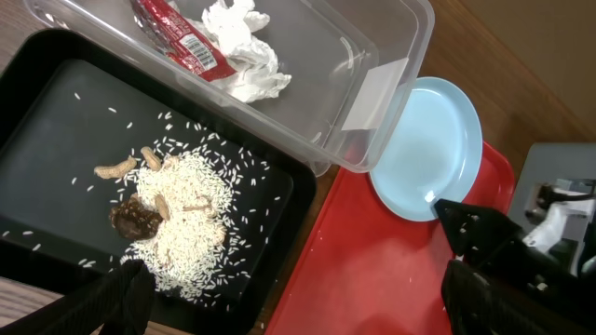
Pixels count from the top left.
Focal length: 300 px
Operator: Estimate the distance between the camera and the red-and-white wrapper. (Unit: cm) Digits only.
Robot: 24.6
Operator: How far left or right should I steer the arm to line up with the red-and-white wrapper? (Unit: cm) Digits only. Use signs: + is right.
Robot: -9.8
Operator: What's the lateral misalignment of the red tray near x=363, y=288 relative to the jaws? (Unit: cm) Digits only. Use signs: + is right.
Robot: 8.3
